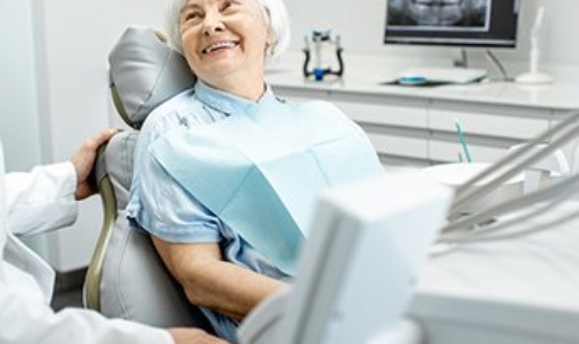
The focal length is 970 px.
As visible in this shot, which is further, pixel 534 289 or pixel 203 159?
pixel 203 159

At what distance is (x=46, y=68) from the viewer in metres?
4.02

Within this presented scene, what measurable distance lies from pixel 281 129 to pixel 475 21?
7.22 ft

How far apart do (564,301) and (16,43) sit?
3656mm

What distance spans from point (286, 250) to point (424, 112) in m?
2.05

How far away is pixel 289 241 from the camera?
1.84 m

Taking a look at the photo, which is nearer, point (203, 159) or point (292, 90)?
point (203, 159)

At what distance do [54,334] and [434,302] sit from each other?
2.00ft

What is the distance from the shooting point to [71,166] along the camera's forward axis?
6.40ft

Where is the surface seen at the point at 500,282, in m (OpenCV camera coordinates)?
(0.15, 0.08, 0.70)

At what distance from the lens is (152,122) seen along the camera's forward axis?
6.20ft

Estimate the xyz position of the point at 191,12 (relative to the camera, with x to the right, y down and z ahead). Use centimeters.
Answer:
(-20, -33, 201)

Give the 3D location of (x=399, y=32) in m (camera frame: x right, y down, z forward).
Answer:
(0.48, -0.61, 4.25)

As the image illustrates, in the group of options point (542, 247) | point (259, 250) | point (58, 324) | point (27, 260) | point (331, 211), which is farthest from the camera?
point (259, 250)

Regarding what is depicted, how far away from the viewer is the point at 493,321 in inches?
26.6

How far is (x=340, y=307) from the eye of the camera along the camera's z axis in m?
0.62

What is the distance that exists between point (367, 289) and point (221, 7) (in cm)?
146

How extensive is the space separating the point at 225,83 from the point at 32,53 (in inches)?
91.2

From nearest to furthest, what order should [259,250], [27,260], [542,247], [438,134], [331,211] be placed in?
[331,211], [542,247], [27,260], [259,250], [438,134]

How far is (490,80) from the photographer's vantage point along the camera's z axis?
4.02 metres

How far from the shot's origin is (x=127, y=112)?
196cm

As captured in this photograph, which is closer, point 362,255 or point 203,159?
point 362,255

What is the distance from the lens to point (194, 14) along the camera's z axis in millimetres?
2006
